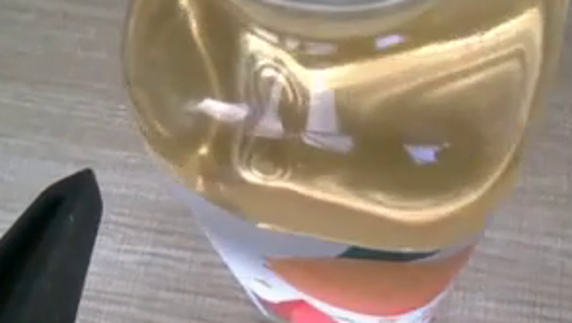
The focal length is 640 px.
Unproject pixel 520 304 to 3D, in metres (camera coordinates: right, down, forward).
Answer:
(0.077, 0.047, 0.205)

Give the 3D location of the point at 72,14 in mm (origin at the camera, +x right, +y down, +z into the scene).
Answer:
(-93, -63, 284)

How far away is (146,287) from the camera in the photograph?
220 millimetres

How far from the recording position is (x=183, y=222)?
231 mm

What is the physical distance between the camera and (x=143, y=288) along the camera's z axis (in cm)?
22.0

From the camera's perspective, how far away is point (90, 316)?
0.217 metres

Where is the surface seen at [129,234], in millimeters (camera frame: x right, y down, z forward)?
(-57, 27, 232)

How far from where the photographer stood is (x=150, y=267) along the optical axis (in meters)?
0.224

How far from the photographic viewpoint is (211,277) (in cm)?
21.9

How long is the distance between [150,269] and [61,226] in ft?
0.405

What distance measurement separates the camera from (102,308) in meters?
0.218

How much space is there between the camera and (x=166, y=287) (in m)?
0.219

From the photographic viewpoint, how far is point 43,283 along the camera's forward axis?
0.092m
